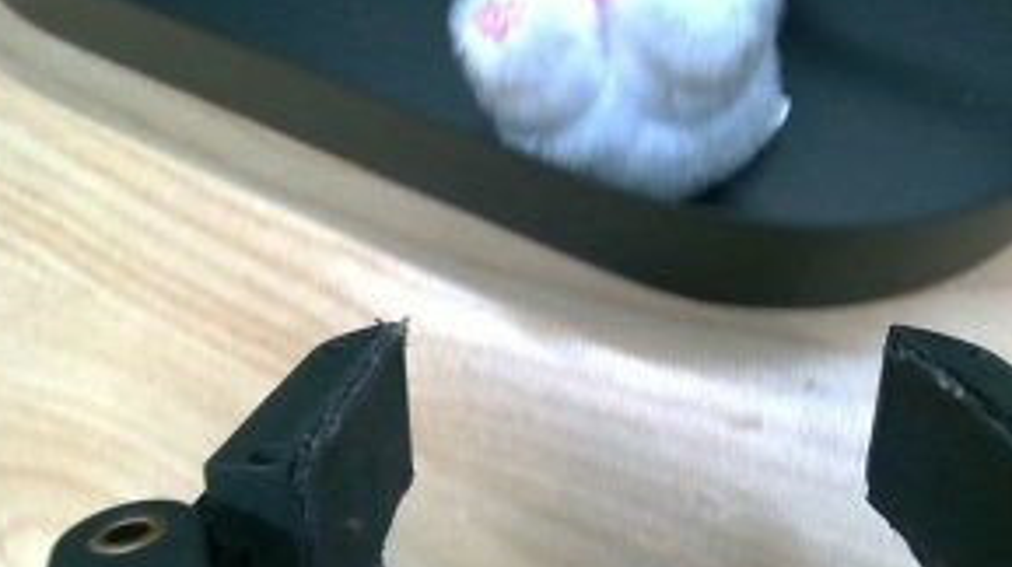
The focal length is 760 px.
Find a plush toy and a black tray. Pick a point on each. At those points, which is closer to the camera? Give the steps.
Plush toy: pixel (614, 22), depth ≈ 11.4 cm
Black tray: pixel (985, 43), depth ≈ 16.5 cm
Compare the depths: 11.4 < 16.5
Closer to the camera: plush toy
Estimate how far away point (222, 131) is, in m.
0.17
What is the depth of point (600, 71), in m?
0.12
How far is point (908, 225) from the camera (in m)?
0.12
